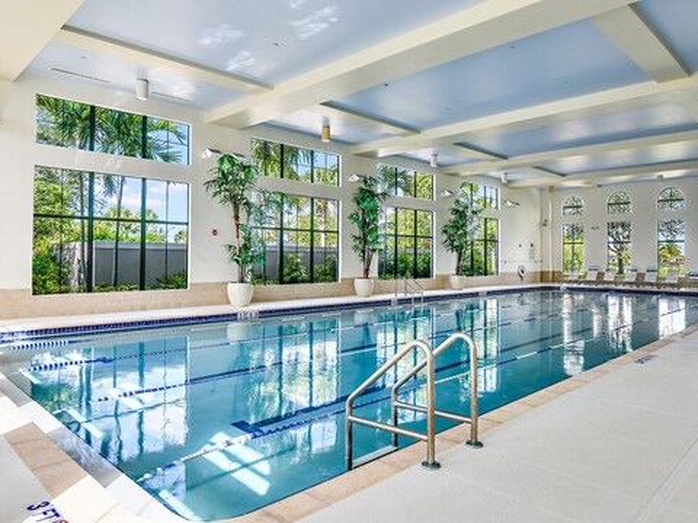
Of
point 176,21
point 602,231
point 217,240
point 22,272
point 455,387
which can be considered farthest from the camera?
point 602,231

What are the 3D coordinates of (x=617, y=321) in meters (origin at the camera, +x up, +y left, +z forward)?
(-1.16, -5.16, 9.15)

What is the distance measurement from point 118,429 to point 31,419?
21.5 inches

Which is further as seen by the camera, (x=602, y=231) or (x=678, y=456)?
(x=602, y=231)

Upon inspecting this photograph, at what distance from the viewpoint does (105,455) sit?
334 centimetres

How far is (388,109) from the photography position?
958 centimetres

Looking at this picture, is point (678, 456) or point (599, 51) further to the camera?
point (599, 51)

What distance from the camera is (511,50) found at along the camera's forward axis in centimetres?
672

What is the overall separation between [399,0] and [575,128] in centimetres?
660

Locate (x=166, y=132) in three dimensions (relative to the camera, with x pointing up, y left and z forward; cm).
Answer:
(249, 349, 996)

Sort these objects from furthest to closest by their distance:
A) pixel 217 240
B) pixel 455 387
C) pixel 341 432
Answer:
1. pixel 217 240
2. pixel 455 387
3. pixel 341 432

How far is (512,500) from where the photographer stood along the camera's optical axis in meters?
2.01

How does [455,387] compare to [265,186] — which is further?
[265,186]

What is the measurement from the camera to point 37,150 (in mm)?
8474

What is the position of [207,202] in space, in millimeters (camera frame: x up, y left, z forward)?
(1179, 2806, 10252)

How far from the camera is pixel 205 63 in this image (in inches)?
301

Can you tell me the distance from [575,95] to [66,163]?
873cm

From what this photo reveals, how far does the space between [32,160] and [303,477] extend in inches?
308

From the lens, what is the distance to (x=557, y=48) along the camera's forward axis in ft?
21.6

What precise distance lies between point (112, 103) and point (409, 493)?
356 inches

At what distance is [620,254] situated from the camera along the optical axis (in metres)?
17.4

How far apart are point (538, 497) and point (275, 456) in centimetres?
180

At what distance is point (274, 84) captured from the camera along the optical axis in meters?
8.42
